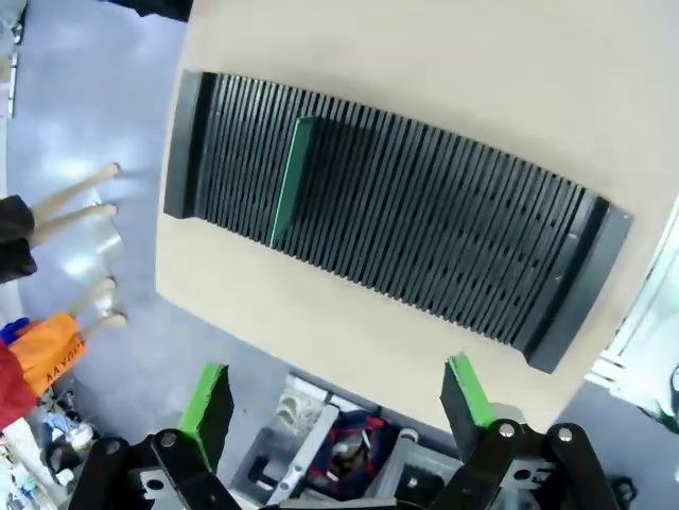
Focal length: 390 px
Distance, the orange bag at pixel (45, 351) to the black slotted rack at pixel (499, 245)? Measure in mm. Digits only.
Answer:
2049
